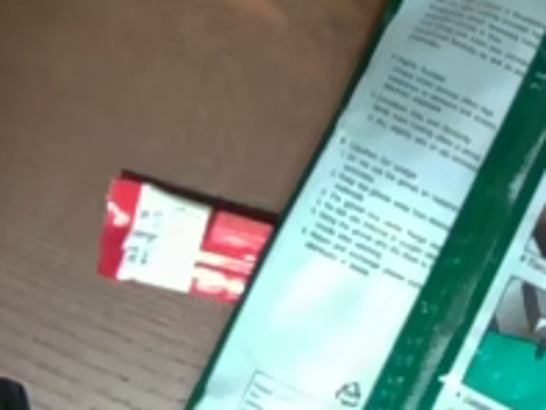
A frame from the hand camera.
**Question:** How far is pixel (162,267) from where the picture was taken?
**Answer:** 32.3 centimetres.

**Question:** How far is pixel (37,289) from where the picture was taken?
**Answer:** 32.7 centimetres.

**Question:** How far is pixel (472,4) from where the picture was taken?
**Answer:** 29.7 centimetres.

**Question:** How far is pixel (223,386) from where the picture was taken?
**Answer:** 30.2 centimetres.

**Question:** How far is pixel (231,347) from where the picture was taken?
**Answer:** 30.2 centimetres.

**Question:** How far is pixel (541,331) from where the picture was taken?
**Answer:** 28.6 centimetres.

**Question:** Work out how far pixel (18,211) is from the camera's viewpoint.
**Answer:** 32.9 centimetres.

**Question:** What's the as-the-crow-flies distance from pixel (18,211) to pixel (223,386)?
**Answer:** 9.4 centimetres.

